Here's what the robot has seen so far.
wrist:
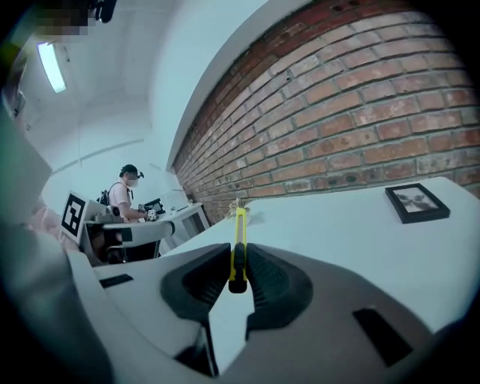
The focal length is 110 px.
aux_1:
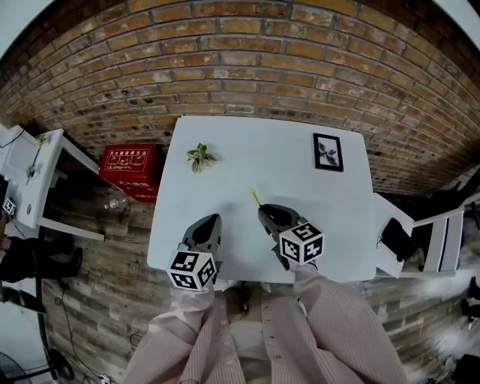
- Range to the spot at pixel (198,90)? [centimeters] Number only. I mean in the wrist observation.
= 47.4
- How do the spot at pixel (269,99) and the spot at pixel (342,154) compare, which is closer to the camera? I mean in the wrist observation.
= spot at pixel (342,154)
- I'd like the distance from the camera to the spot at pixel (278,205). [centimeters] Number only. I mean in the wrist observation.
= 41.8
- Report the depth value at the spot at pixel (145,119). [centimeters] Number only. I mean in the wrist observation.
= 156.0
